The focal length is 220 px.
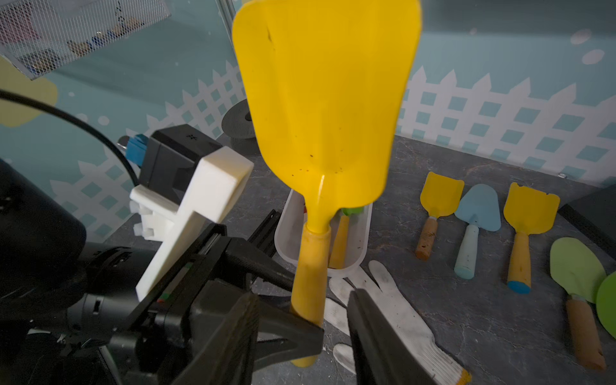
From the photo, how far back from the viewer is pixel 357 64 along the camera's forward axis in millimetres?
79

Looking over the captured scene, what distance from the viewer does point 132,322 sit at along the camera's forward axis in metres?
0.106

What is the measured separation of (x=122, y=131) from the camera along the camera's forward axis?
552mm

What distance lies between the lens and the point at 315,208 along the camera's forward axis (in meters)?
0.121

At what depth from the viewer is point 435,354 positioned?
30.6cm

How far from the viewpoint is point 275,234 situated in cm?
39.6

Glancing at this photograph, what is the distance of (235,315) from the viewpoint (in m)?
0.082

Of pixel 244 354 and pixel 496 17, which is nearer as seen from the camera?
pixel 244 354

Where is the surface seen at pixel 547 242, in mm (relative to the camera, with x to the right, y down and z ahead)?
(429, 93, 378)

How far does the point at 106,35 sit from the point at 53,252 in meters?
0.426

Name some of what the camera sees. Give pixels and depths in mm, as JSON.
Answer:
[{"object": "yellow plastic shovel", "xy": [327, 110], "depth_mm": 94}]

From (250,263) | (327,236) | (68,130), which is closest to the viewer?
(327,236)

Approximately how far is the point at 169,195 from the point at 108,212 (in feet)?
2.166

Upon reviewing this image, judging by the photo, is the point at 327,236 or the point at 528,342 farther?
the point at 528,342

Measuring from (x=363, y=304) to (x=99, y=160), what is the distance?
70.0cm

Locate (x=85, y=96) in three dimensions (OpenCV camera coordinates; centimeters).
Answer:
(-48.3, -18.5, 47.6)

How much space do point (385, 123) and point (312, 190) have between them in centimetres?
5.1

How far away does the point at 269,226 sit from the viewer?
0.465m
